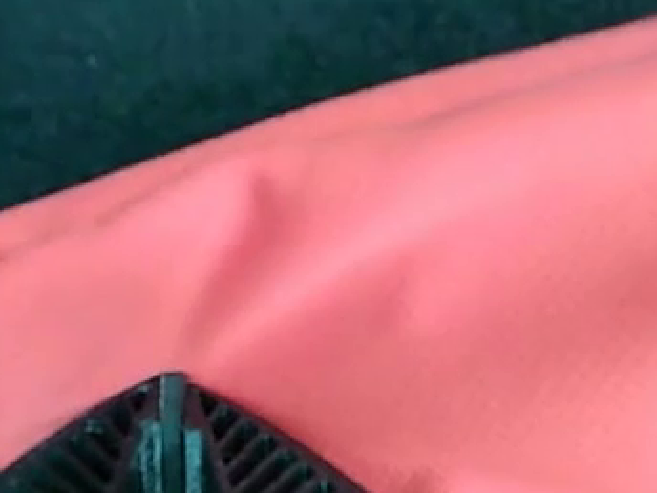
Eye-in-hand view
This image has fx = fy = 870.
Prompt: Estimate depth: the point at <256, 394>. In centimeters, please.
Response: 13.5 centimeters

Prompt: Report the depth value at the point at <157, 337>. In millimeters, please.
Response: 135 millimeters

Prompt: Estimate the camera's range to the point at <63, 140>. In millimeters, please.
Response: 138 millimeters

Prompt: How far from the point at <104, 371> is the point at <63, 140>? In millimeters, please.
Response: 38 millimeters

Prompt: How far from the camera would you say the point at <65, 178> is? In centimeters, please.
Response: 14.0 centimeters

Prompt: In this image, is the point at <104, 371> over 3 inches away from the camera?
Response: Yes

